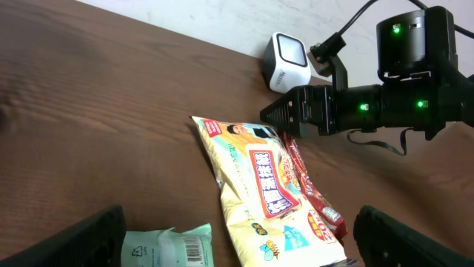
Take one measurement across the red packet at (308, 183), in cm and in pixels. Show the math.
Physical span ≈ 14.3 cm
Opposite edges: (280, 138), (342, 237)
Span in the image = √((342 - 280)² + (237 - 138)²) = 117 px
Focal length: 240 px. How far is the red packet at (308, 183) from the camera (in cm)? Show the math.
Distance = focal length · physical span / span in the image = 240 · 14.3 / 117 = 29.3 cm
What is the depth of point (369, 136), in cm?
54.0
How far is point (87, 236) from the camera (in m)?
0.07
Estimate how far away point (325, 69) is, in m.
0.34
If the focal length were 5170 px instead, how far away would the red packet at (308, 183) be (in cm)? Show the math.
Distance = focal length · physical span / span in the image = 5170 · 14.3 / 117 = 631.9 cm
